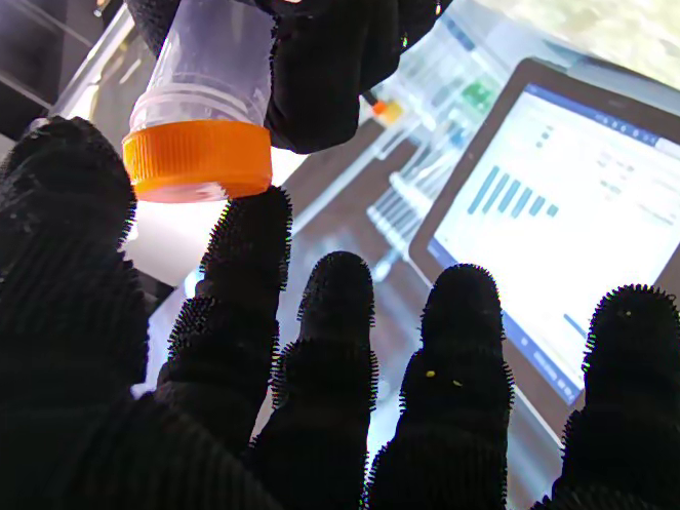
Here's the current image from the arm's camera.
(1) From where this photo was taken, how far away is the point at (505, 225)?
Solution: 80.9 cm.
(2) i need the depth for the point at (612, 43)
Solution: 62.5 cm.
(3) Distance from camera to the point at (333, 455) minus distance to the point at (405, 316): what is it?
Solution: -71.5 cm.
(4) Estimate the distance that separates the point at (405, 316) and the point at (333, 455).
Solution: 72.3 cm.
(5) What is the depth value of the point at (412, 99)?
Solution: 105.6 cm.
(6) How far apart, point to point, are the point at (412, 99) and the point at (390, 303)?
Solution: 41.5 cm.
